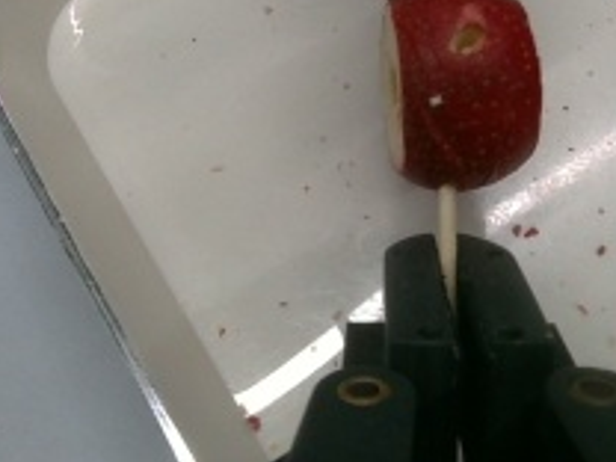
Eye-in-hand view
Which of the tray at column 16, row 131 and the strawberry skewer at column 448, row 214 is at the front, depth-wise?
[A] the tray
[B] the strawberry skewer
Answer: [B] the strawberry skewer
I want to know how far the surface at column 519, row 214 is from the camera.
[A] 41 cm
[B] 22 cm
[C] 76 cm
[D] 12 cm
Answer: [D] 12 cm
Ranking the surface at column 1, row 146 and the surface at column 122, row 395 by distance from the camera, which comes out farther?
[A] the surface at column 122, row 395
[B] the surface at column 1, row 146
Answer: [B] the surface at column 1, row 146
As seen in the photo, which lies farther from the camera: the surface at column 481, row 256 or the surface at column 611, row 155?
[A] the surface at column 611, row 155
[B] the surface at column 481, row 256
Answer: [A] the surface at column 611, row 155
